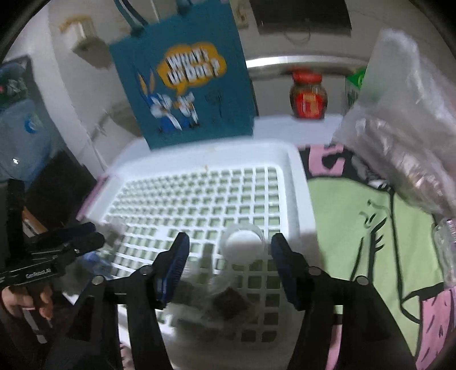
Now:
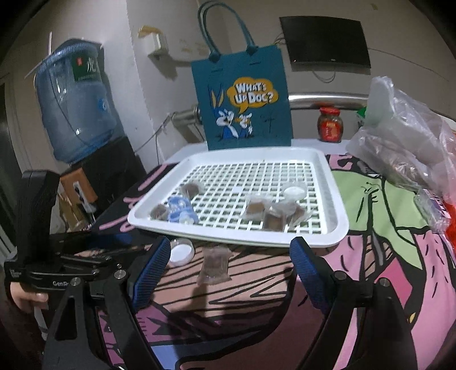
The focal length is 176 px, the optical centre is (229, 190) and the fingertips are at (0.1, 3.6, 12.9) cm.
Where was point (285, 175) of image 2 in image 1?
[235, 199]
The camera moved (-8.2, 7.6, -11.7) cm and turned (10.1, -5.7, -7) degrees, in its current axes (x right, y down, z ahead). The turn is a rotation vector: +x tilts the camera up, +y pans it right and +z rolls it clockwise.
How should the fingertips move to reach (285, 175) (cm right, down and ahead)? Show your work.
In image 1: (235, 199)
Lens distortion: small
With the camera's turn undone = (235, 199) rotated by (-10.1, 5.7, 7) degrees = (250, 233)
Parallax in y = 233 - 175 = 58 px
Pixels from centre = 233 - 190 = 43 px
Depth = (focal length × move down - pixels from centre × move ahead) / parallax = (176 × 7.6 - 43 × (-11.7)) / 58 = (1337.6 - (-503.1)) / 58 = 1840.7 / 58 = 31.7 cm
Right of the camera ≈ 10.6 cm
Down from the camera ≈ -2.9 cm
From the fingertips = (right, down, depth) - fingertips = (10.6, -2.9, 31.7) - (0.1, 3.6, 12.9) = (10.5, -6.5, 18.8) cm
Between the fingers? no
